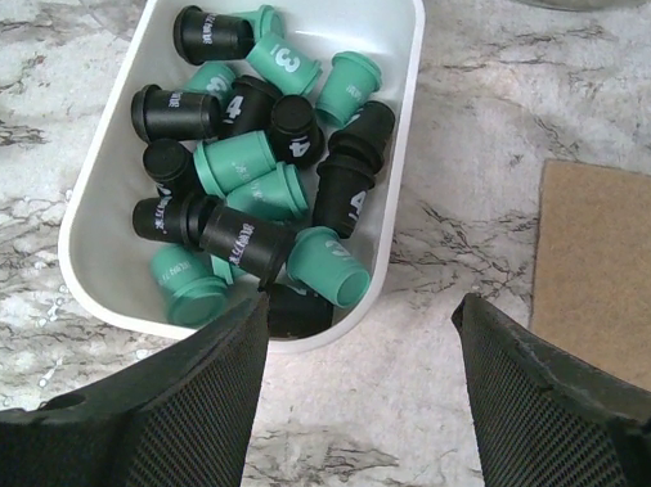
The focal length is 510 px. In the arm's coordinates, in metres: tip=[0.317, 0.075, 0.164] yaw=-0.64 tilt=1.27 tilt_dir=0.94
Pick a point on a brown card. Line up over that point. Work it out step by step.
Brown card: pixel (616, 301)
Where the gripper would land: (364, 381)
Error right in the image ≈ 0.148 m
Error up in the image ≈ 0.045 m
Image right, in the arm's axes = (cos(yaw), sin(yaw)) = (cos(-0.64), sin(-0.64)) = (0.802, -0.597)
Image up, in the arm's axes = (-sin(yaw), cos(yaw)) = (0.597, 0.802)
Move = error right × image right + error up × image up = 0.148 × (0.802, -0.597) + 0.045 × (0.597, 0.802) = (0.146, -0.052) m
Target = tip + move = (0.317, 0.075) + (0.146, -0.052) = (0.463, 0.023) m
Distance to move = √(0.146² + (-0.052)²) = 0.155 m
Lined up already (within 0.02 m)? 0.155 ≥ 0.02, so no
